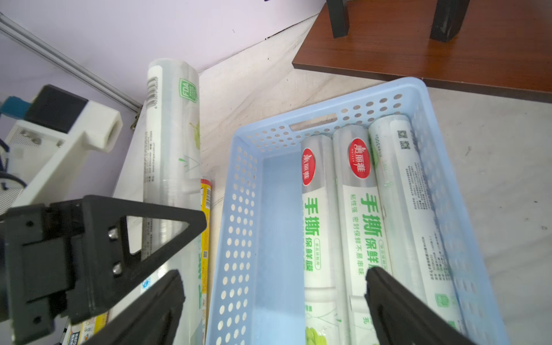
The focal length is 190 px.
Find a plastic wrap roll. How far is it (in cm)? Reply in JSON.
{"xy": [326, 316], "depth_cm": 20.5}
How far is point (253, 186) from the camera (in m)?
0.34
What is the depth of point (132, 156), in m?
0.65
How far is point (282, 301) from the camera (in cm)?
27.5
